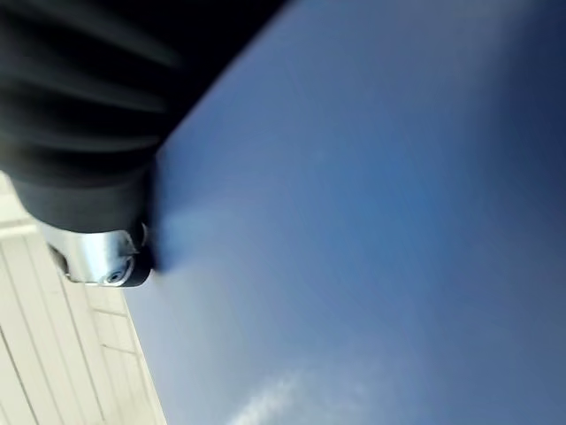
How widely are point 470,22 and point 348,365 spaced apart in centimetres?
8.9

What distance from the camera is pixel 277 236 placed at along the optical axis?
0.071 metres

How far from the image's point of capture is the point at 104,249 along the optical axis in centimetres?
8.0

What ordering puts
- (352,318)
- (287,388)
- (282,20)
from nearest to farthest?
(282,20) < (352,318) < (287,388)

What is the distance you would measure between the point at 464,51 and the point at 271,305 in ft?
0.271

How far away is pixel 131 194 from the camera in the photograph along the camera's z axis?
0.240 feet

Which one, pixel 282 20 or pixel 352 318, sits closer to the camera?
pixel 282 20

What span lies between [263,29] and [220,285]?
0.252 ft

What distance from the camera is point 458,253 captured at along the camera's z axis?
4.9 centimetres

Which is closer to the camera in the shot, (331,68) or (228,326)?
(331,68)

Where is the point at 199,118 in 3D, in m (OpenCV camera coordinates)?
(-0.017, -0.024, 0.060)

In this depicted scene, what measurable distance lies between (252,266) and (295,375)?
0.040m

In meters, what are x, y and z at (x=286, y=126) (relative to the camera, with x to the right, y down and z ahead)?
(0.003, -0.023, 0.062)

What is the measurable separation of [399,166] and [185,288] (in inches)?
3.49

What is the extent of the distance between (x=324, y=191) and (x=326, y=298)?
2.9 cm

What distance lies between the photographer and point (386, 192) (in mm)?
54

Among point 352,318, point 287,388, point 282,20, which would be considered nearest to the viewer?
point 282,20

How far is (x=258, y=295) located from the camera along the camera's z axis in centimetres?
8.6

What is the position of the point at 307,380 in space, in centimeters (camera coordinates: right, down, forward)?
(1.0, 5.0, 8.4)

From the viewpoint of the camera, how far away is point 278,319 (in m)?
0.085

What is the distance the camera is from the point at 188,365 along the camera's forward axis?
0.354ft

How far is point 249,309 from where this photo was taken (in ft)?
0.299

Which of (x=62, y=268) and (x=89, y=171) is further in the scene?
(x=62, y=268)
